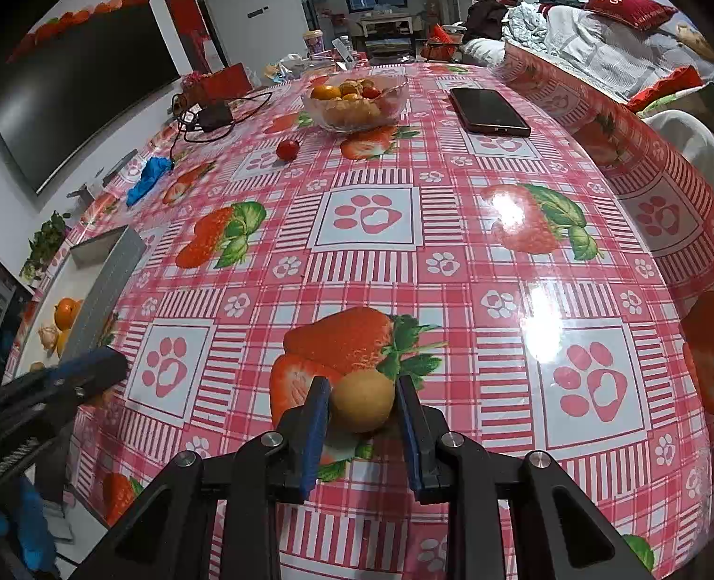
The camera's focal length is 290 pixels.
Quick one: depth of the spot at 305,511?
9.8 cm.
Would you say the spot at 384,138 is behind the spot at 597,209, depth-wise, from the camera's view? Answer yes or no.
Yes.
Estimate the distance from the camera to the spot at 286,551.
8.6 cm.
Next, the distance between the spot at 318,325 and the spot at 597,209.
23.2 cm.
